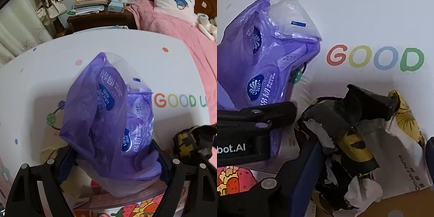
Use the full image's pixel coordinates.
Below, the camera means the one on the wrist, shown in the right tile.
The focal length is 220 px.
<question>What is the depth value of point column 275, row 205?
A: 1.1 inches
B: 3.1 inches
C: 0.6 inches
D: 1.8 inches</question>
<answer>B</answer>
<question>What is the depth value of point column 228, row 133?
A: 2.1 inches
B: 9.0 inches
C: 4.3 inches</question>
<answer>C</answer>
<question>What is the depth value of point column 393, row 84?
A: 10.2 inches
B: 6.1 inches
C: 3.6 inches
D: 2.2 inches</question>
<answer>B</answer>
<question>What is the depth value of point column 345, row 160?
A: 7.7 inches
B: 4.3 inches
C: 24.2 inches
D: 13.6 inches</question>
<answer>B</answer>
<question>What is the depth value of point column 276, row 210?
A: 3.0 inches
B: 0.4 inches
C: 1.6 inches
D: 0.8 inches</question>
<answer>A</answer>
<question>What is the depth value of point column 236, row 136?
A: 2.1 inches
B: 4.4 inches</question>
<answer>B</answer>
